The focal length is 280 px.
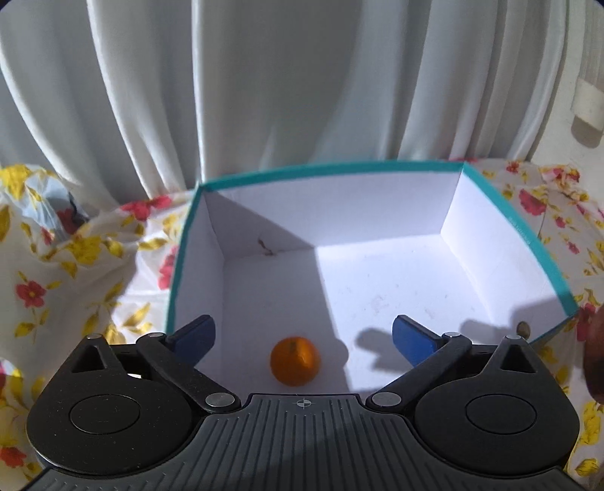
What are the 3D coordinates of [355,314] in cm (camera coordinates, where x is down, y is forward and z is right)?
(6.5, 27.1, 5.3)

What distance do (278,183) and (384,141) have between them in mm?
282

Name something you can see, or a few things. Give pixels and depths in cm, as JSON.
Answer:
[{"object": "little orange", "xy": [295, 360], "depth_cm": 20.8}, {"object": "box", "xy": [377, 168], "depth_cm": 26.7}]

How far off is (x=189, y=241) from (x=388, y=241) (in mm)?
234

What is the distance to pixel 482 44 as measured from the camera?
0.991 ft

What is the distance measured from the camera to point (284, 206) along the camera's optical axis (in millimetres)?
284

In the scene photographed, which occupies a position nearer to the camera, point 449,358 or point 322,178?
point 449,358

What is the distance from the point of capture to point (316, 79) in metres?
0.352

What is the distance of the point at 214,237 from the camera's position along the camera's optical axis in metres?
0.288

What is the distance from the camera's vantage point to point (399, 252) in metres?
0.325

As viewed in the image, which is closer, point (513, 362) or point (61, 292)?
point (513, 362)

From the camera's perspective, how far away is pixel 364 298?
0.930ft

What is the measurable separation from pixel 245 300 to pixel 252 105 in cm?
25.9

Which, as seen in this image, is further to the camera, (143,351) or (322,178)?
(322,178)

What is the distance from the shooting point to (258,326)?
0.266m

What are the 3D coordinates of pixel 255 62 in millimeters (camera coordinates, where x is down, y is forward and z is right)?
(-241, 303, -61)

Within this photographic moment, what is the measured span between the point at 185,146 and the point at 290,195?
0.207 meters

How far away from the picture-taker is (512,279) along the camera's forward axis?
0.220 meters
